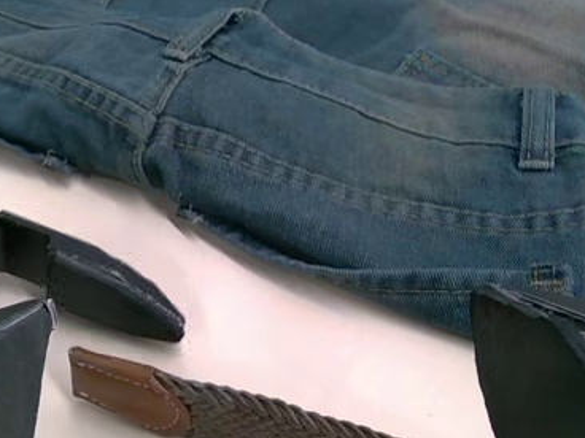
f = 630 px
1. What's the distance from my viewpoint to the surface at (x=539, y=256)? Reply in plain English.
The depth is 9.2 in.
2. the surface at (x=126, y=305) or the surface at (x=555, y=15) nearer to camera
Reply in plain English.
The surface at (x=126, y=305) is closer to the camera.
3. Depth to the surface at (x=307, y=351), please. Reply in plain English.
I'd estimate 8.3 in.
